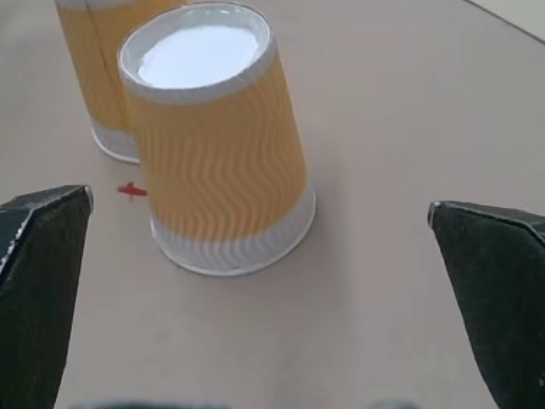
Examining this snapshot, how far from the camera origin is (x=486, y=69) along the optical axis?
0.291 meters

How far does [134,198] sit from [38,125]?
8.4 cm

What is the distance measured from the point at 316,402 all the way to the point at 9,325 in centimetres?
14.0

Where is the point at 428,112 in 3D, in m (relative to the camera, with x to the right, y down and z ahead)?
(0.073, -0.044, 0.273)

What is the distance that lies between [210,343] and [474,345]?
126 mm

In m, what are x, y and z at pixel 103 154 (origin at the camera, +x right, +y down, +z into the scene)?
(-0.083, -0.025, 0.274)

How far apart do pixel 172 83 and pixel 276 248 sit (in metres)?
0.080

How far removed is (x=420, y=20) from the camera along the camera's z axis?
326 mm

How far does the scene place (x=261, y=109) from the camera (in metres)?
0.182

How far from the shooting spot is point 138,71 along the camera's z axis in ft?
0.586

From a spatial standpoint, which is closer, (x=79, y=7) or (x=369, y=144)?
(x=79, y=7)

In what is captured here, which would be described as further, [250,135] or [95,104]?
[95,104]

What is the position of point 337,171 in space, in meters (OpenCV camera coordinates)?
(0.028, -0.015, 0.253)

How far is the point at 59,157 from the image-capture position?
0.901 ft

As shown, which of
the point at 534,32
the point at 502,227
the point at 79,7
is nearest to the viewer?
the point at 502,227

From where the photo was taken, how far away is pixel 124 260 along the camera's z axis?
0.757 ft

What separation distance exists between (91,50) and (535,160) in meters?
0.192

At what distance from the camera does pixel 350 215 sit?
0.237 meters

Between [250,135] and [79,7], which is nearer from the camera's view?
[250,135]

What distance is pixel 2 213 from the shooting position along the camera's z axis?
0.235 ft

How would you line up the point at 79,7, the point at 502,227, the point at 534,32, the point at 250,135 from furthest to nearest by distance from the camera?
the point at 534,32 → the point at 79,7 → the point at 250,135 → the point at 502,227

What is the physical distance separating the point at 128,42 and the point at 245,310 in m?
0.104

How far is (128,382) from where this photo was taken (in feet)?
0.641
